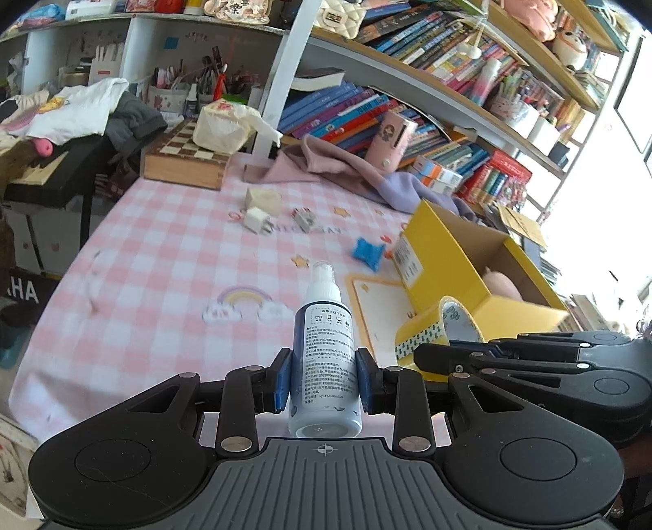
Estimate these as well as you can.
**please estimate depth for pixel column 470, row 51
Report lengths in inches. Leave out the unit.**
20.1

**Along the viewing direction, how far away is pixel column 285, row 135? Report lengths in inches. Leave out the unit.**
28.4

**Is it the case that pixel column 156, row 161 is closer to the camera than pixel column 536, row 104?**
Yes

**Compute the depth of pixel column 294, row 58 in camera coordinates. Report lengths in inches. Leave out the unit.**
20.5

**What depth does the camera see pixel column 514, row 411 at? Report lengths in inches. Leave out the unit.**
2.7

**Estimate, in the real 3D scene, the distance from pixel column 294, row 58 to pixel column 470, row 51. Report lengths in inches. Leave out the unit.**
16.5

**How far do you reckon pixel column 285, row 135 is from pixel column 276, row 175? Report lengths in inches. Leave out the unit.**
8.8

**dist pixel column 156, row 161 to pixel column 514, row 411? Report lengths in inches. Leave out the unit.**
21.8

